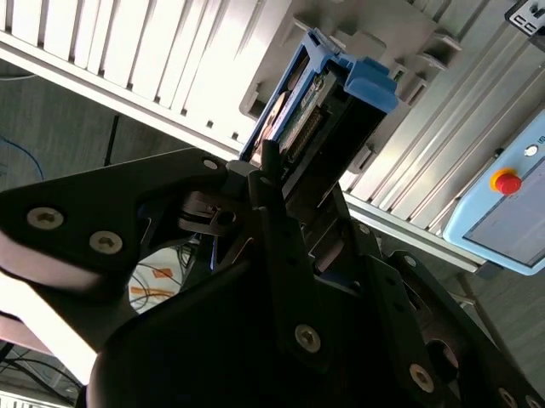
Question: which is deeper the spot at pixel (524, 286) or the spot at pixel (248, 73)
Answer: The spot at pixel (524, 286).

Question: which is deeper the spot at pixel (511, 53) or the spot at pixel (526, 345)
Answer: The spot at pixel (526, 345).

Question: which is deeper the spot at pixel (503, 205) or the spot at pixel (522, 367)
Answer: The spot at pixel (522, 367).

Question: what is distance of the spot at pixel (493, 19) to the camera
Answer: 16.0 inches.

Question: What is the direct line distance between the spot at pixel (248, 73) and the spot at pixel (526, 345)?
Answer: 97.6 inches.

